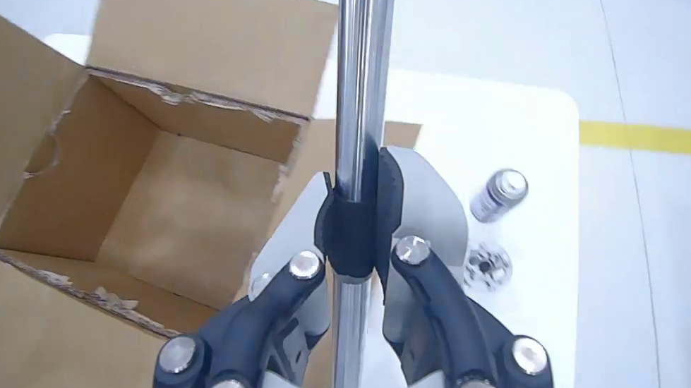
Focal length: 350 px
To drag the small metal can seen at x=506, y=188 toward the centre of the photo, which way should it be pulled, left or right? Left.
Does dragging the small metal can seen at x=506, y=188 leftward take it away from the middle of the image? No.
